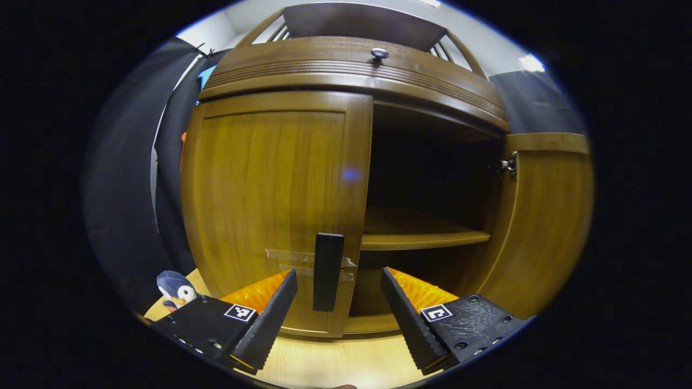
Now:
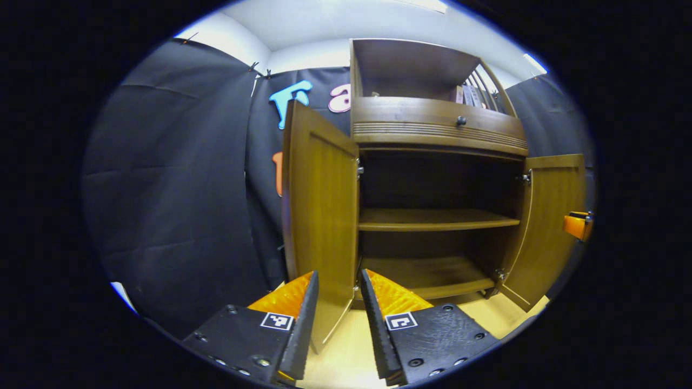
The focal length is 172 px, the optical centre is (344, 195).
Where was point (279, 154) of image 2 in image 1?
[185, 134]
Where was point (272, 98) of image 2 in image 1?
[200, 75]
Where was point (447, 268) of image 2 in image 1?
[367, 289]
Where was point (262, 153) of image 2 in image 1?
[173, 134]
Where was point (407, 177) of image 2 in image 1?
hidden
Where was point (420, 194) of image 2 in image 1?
hidden
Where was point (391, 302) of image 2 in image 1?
on the gripper
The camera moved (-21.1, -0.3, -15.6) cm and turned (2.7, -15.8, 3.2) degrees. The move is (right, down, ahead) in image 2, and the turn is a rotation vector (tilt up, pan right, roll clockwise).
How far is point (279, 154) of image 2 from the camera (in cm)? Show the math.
Same point in image 1: (185, 134)
Lens distortion: too large to triangulate
Depth by eye ≈ 79.3 cm
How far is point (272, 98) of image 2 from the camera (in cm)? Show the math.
Same point in image 1: (200, 75)
Lens distortion: too large to triangulate
Depth by eye ≈ 77.5 cm
